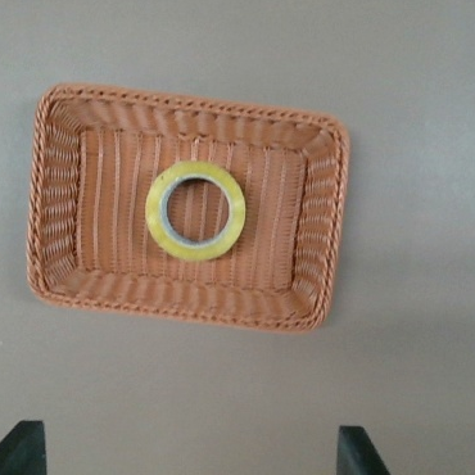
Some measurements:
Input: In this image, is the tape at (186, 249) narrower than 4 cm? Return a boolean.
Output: False
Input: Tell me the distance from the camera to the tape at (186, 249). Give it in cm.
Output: 56.4 cm.
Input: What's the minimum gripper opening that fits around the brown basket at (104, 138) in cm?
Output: Just about 24.3 cm.
